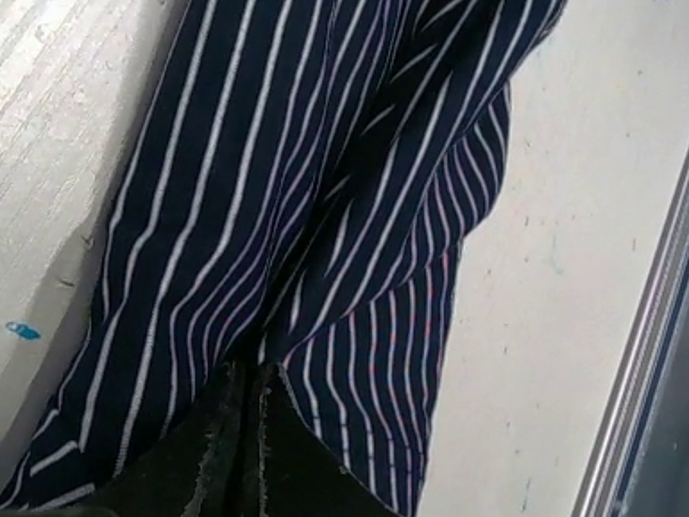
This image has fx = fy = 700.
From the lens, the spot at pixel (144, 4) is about 122 mm away.
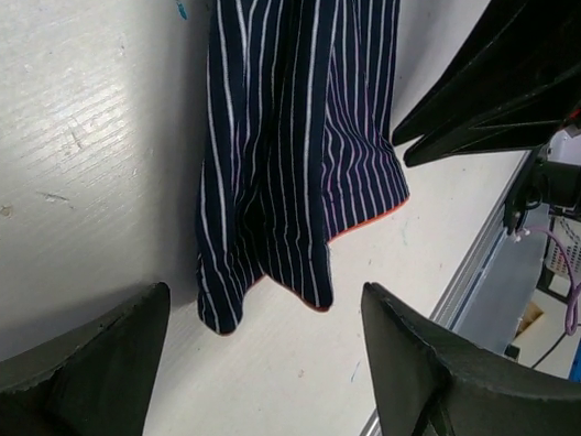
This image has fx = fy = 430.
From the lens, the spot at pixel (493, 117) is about 226 mm away.
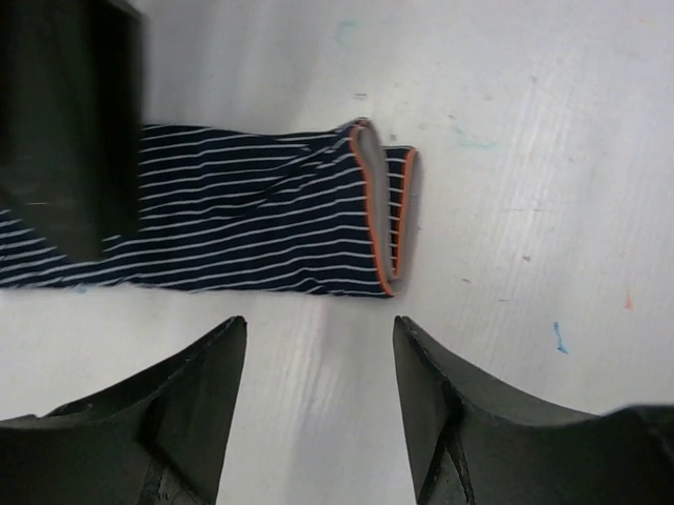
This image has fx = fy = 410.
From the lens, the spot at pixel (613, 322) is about 201 mm away.
